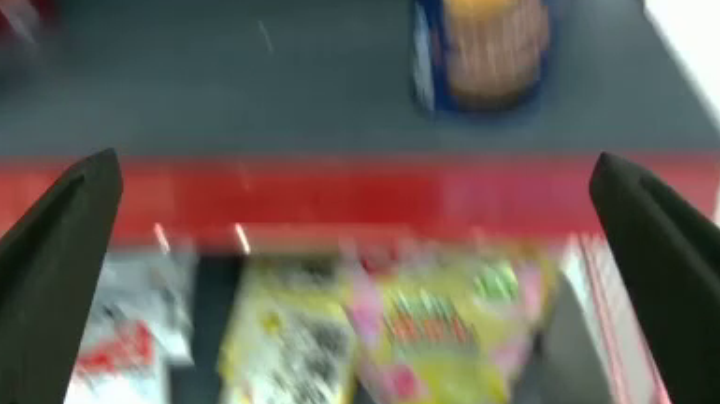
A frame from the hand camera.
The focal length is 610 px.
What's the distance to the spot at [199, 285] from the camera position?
74.6 centimeters
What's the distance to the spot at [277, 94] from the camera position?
32.7 centimeters
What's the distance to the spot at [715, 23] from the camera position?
219.6 centimeters
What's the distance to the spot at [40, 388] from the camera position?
8.6 centimeters
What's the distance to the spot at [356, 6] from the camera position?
39.9 centimeters
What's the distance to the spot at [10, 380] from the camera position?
7.7 centimeters
